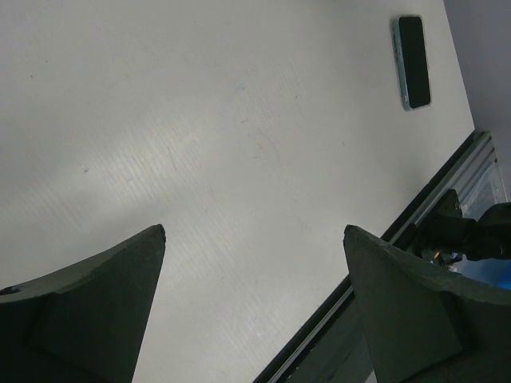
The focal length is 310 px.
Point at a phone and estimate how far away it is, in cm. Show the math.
Pixel: (407, 27)
Opposite edges: (406, 16), (416, 107)
Size in pixels = √((416 − 406)² + (107 − 16)²) = 92 px
Real size ≈ 14.5 cm
Distance = focal length × real size ÷ size in pixels = 310 × 14.5 ÷ 92 = 48.9 cm
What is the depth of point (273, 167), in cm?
37.8
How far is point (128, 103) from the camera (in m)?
0.29
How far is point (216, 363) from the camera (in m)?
0.35
